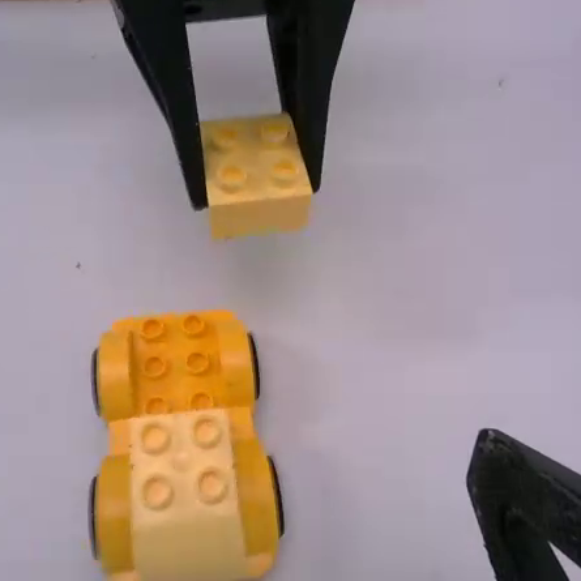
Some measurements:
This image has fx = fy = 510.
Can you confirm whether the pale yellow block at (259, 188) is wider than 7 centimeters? no
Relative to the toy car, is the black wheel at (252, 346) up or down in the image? up
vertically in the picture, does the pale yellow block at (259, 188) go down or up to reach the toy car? down
